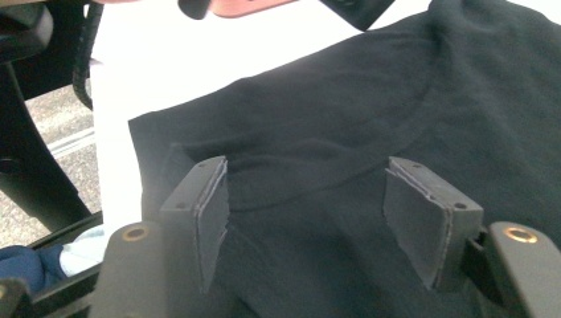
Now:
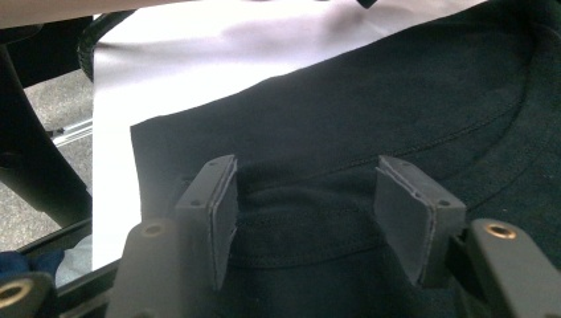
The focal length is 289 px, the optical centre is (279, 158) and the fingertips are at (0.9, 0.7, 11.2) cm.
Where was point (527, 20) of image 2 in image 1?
[434, 29]
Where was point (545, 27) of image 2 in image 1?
[445, 34]
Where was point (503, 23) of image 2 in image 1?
[419, 32]
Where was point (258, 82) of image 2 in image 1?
[232, 82]
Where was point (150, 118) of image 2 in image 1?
[144, 113]
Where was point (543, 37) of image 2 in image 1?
[443, 42]
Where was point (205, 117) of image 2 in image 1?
[194, 112]
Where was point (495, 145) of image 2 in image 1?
[406, 118]
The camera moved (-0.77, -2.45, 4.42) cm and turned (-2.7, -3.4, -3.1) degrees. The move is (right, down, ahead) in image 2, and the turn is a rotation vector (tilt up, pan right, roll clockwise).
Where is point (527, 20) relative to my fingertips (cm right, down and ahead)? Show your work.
Match in image 1: (434, 29)
Lens distortion: small
With the camera's turn undone = (434, 29) rotated by (2.7, 3.4, 3.1) degrees = (468, 17)
Parallax in x = 468 - 527 = -59 px
Pixels from centre = 468 - 279 = 189 px
Depth = (focal length * move right - pixels from centre * move ahead) / parallax = (289 * (-0.77) - 189 * 4.42) / (-59) = (-222.53 - 835.38) / (-59) = -1057.91 / (-59) = 17.9 cm
Right of the camera ~ 15.5 cm
Down from the camera ~ -8.7 cm
From the fingertips = (right, down, depth) - fingertips = (15.5, -8.7, 17.9) - (0.9, 0.7, 11.2) = (14.6, -9.4, 6.7) cm
Would closing now pinch that exact spot? no
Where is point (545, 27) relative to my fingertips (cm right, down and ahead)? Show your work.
Match in image 1: (445, 34)
Lens distortion: small
With the camera's turn undone = (445, 34) rotated by (2.7, 3.4, 3.1) degrees = (480, 23)
Parallax in x = 480 - 545 = -65 px
Pixels from centre = 480 - 279 = 201 px
Depth = (focal length * move right - pixels from centre * move ahead) / parallax = (289 * (-0.77) - 201 * 4.42) / (-65) = (-222.53 - 888.42) / (-65) = -1110.95 / (-65) = 17.1 cm
Right of the camera ~ 15.9 cm
Down from the camera ~ -7.8 cm
From the fingertips = (right, down, depth) - fingertips = (15.9, -7.8, 17.1) - (0.9, 0.7, 11.2) = (15.0, -8.5, 5.9) cm
Would closing now pinch that exact spot? no
